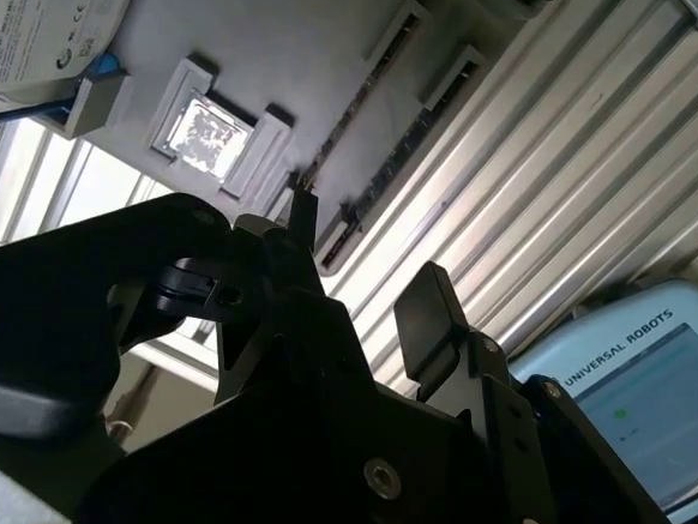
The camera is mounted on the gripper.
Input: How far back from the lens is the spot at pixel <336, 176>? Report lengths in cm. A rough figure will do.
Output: 28 cm
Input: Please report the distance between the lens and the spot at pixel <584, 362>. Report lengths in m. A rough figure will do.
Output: 0.31 m
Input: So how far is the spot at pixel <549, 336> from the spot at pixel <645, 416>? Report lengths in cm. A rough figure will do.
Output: 11 cm
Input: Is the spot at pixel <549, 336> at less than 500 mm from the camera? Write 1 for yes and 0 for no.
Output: 1
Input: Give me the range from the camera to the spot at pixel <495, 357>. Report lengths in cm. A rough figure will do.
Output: 12 cm
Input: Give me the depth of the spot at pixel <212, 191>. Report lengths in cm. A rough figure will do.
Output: 28 cm
